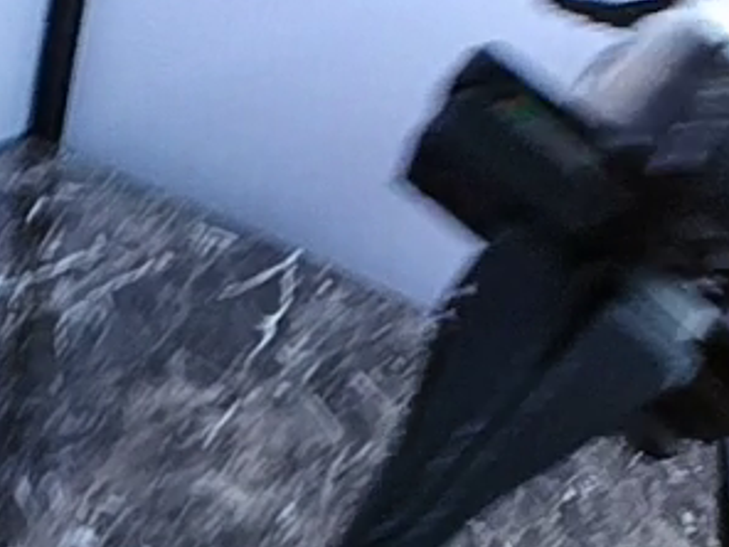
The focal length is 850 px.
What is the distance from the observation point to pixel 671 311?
6.28 inches

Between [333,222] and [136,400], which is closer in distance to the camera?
[136,400]

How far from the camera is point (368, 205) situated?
2.622ft

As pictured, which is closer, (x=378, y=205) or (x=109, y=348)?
(x=109, y=348)

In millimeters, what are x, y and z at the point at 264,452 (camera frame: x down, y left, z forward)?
(110, 60, 509)

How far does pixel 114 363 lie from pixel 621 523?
36.8 centimetres

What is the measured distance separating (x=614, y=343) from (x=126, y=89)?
759 mm

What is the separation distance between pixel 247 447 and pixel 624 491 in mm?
288

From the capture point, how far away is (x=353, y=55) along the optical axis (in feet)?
2.46

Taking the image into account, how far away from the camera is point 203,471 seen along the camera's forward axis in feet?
1.55

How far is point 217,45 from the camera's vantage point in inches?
30.83

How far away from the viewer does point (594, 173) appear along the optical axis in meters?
0.17

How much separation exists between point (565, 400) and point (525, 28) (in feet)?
1.95

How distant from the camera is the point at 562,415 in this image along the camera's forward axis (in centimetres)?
15.8

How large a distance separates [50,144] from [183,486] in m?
0.52

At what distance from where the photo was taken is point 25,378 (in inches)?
19.23

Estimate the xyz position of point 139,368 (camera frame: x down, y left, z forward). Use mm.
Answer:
(62, 147, 537)

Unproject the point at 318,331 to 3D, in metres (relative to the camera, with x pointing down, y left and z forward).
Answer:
(0.044, 0.035, 0.648)

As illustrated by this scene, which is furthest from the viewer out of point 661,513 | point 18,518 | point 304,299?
point 304,299

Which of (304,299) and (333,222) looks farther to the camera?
(333,222)

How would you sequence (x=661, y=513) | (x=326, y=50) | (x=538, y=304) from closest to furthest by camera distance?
(x=538, y=304) < (x=661, y=513) < (x=326, y=50)

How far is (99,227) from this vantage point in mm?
675

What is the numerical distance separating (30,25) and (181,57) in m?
0.15
